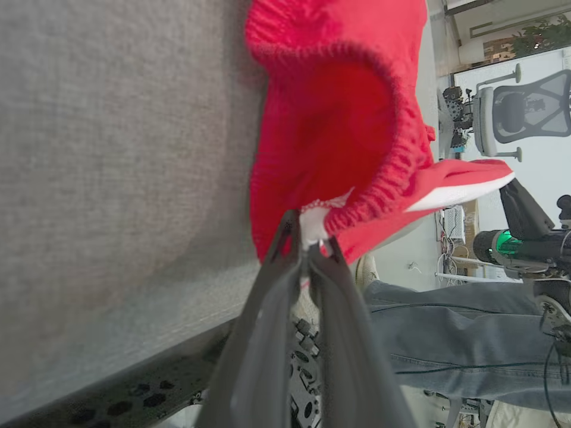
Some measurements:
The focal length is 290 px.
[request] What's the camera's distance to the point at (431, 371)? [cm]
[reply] Estimated at 60.7 cm.
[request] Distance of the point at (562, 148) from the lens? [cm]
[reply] It's roughly 266.6 cm from the lens.
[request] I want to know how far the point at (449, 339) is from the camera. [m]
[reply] That's 0.599 m.
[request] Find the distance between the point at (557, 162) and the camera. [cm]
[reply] 270.5 cm or so.
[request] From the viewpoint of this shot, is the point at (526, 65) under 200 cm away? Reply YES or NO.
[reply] NO.
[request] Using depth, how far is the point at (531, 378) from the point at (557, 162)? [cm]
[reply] I'd say 325.2 cm.
